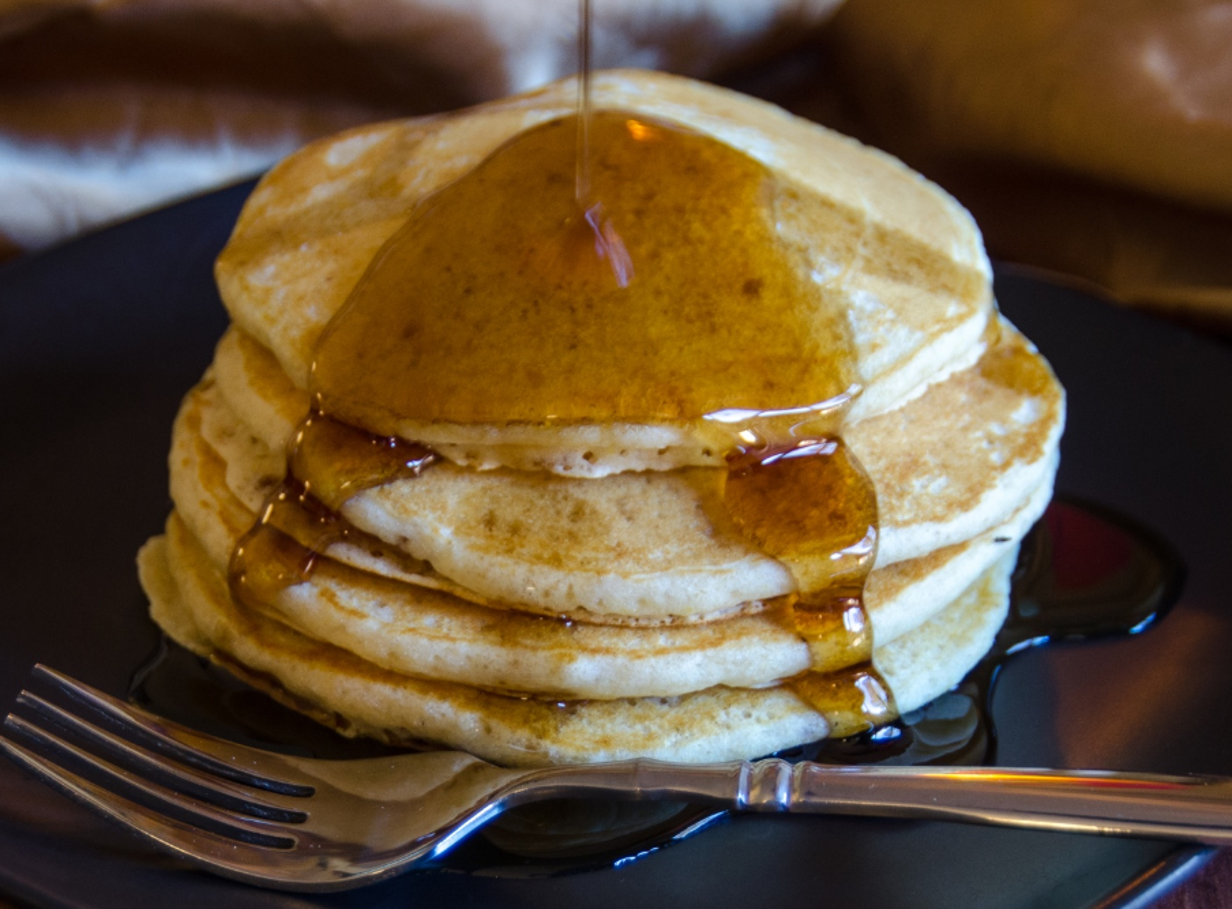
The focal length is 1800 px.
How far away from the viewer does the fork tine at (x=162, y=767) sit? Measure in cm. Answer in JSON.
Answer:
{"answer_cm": 24.2}
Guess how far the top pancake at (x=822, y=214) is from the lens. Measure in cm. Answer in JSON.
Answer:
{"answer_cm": 27.6}
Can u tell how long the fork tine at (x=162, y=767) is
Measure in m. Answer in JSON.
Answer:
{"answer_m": 0.041}
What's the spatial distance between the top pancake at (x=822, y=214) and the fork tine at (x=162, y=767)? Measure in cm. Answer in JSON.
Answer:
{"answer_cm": 12.6}
